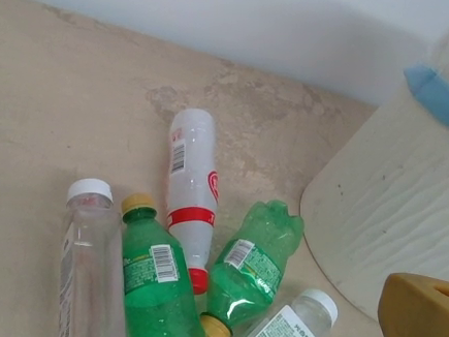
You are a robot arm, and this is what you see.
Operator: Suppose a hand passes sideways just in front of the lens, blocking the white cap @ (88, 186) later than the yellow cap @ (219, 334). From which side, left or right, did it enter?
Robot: right
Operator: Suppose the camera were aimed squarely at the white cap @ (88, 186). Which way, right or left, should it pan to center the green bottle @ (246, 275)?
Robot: right
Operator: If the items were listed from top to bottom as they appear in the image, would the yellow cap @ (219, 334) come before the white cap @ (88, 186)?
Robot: no
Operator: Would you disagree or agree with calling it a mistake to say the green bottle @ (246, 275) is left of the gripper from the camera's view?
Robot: agree
